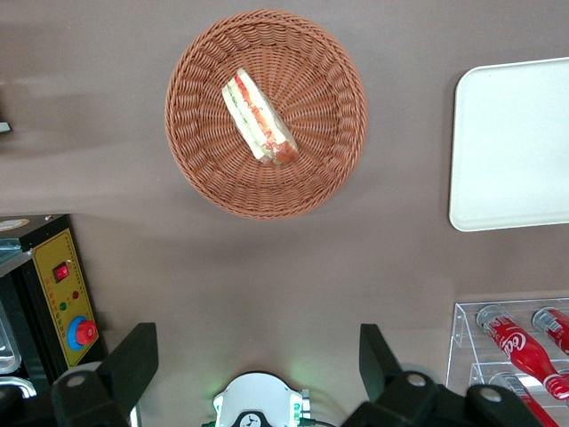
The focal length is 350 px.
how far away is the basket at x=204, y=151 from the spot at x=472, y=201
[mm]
Around 457 mm.
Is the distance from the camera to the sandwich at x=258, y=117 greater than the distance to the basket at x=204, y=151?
No.
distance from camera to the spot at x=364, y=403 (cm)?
About 8.8 cm from the camera.
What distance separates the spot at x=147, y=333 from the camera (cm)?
Maybe 13.7 cm.
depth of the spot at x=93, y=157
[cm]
Looks like 57.5 cm.
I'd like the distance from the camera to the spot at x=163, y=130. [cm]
55.8 cm from the camera.
